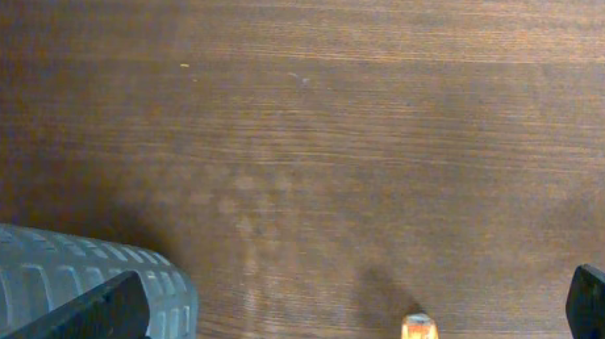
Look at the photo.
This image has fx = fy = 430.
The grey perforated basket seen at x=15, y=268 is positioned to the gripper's left.
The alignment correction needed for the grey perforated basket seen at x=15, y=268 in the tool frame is 144 millimetres to the left and 53 millimetres down.
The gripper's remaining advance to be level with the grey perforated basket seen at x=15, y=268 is 65 millimetres.
